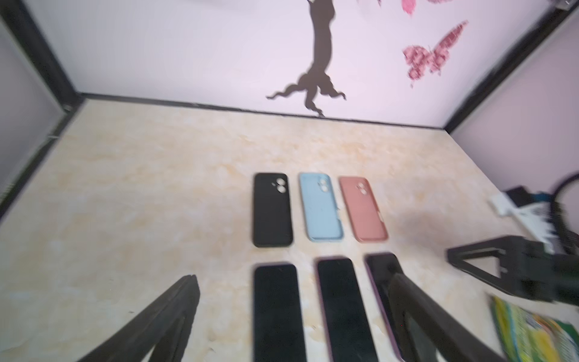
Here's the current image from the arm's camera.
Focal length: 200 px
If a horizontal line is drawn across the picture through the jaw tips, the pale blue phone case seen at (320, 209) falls above it.
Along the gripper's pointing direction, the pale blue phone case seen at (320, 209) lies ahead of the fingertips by 28.5 centimetres.
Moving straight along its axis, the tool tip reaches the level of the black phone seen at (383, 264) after 20.3 centimetres.
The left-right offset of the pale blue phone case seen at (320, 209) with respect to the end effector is 6.3 centimetres to the right.
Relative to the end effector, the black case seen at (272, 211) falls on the left.
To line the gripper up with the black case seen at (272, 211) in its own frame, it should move 3.5 centimetres to the left and 15.1 centimetres down.
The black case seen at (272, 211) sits 39.1 centimetres from the camera.
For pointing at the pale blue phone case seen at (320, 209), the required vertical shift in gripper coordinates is down.
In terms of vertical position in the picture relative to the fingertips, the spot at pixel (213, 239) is further up.
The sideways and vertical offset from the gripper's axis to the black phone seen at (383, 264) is 17.3 centimetres to the right and 22.6 centimetres down.
